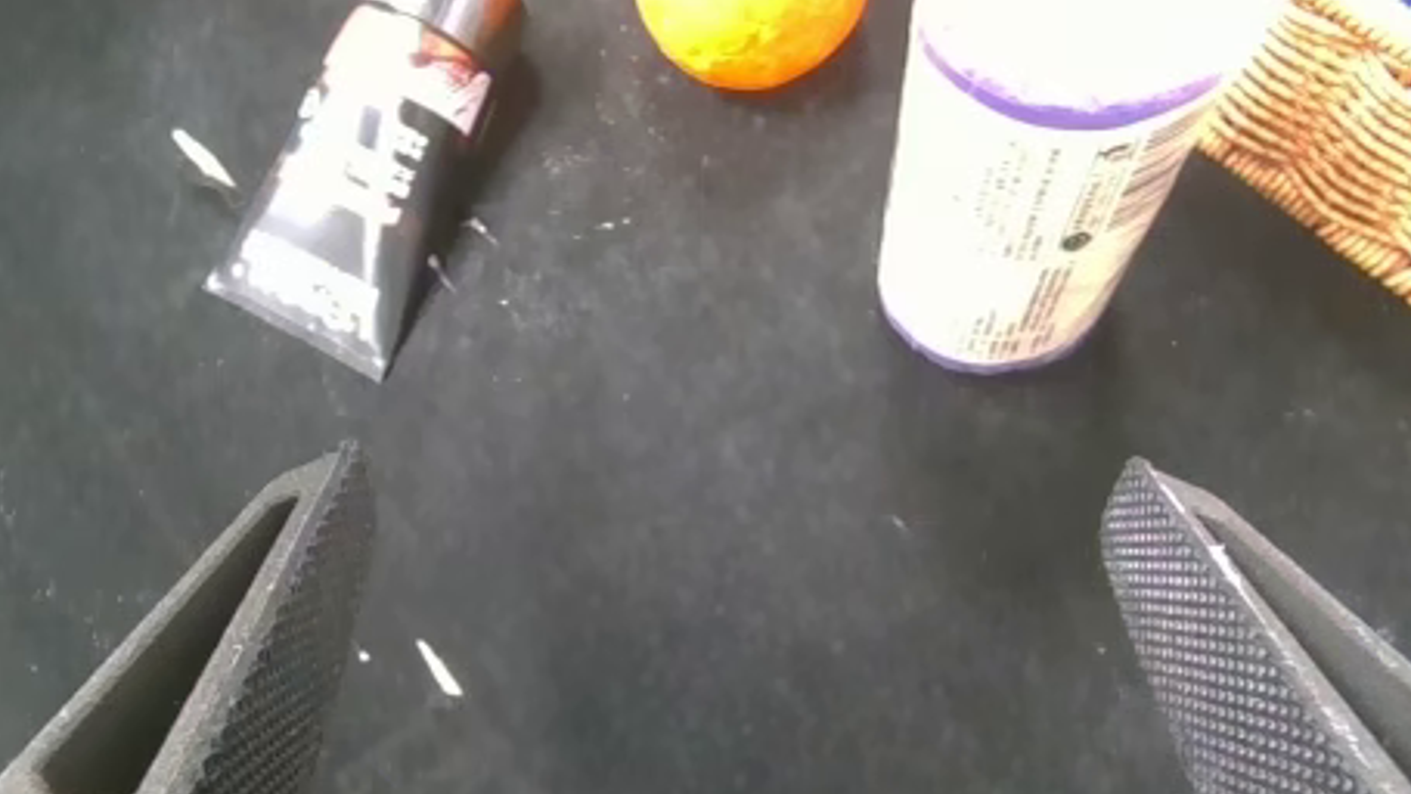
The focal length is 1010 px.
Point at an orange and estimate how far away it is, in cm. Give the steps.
Position in the image: (748, 26)
Edges: (649, 29), (851, 29)
Size in pixels = 851 - 649 = 202 px
Real size: about 6.0 cm
Depth = focal length * real size / size in pixels = 1010 * 6.0 / 202 = 30.0 cm
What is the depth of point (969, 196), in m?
0.217
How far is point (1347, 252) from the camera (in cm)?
27.8
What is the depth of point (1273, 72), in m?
0.258
